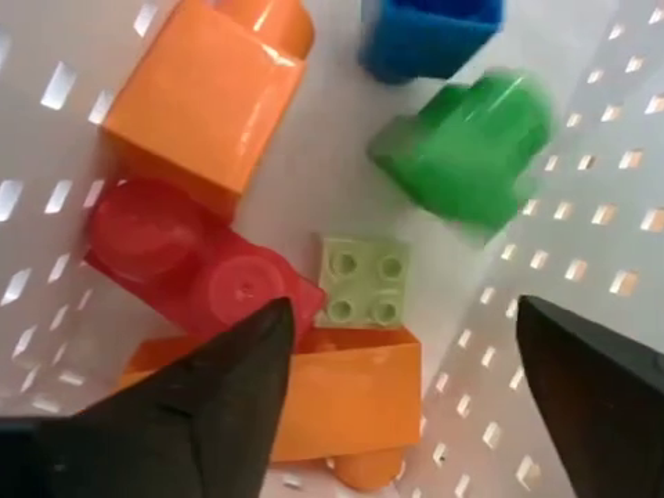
Determine whether the point at (x=206, y=441) is positioned farther from the camera than the point at (x=96, y=233). (yes/no)
No
closer to camera: the point at (x=176, y=176) or the point at (x=591, y=241)?
The point at (x=176, y=176)
the depth at the green brick at pixel (x=471, y=145)? Roughly is fine.
Approx. 5 inches
Is the point at (x=335, y=404) farther from the camera than the point at (x=109, y=245), or is it the other way around?
The point at (x=335, y=404)
From where this photo was taken, how far away is the point at (x=248, y=54)? Roughly is fine.
Approx. 4 inches
